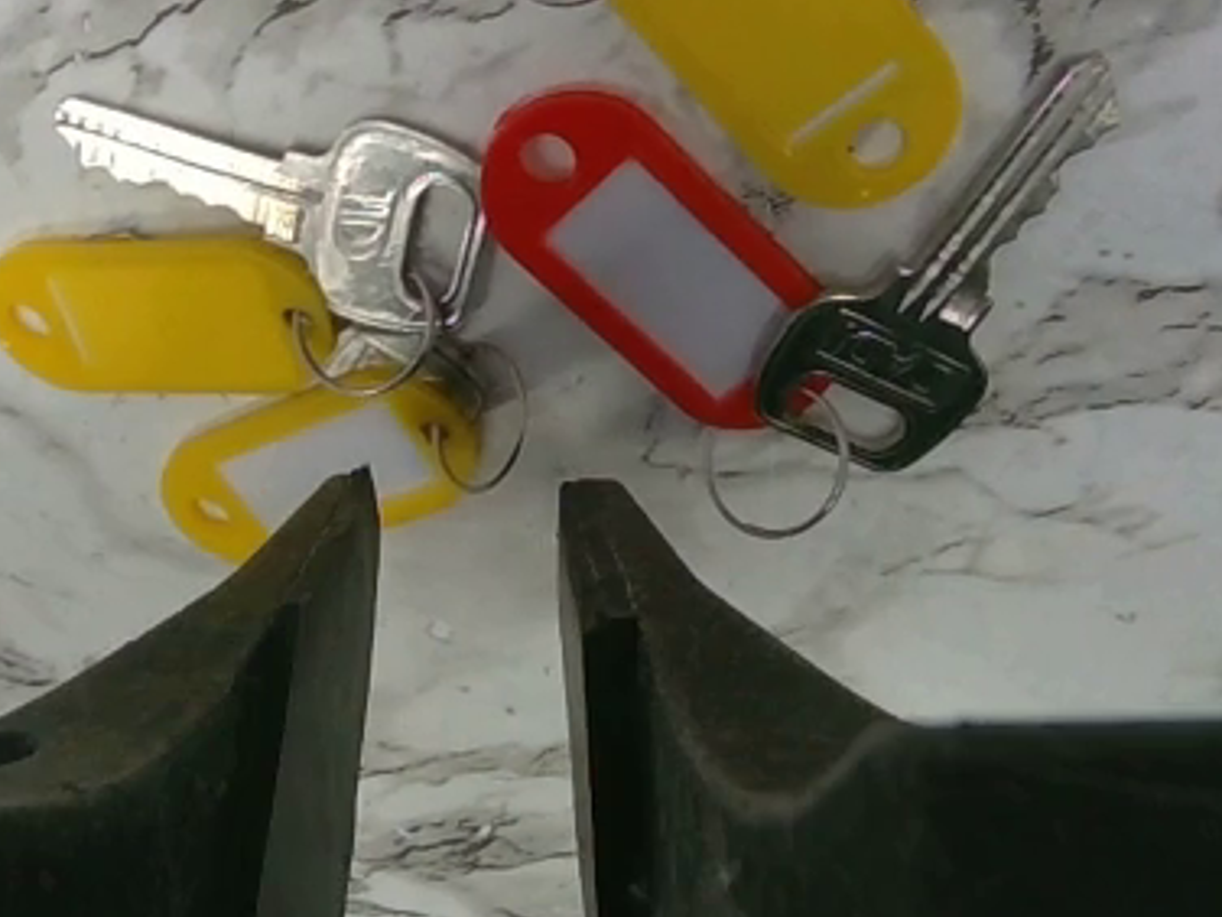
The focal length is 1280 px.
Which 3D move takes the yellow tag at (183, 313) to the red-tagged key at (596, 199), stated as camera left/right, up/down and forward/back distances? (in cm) Right by 5.0 centimeters, up by 1.2 centimeters, back by 1.8 centimeters.
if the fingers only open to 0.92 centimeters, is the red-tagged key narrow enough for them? No.
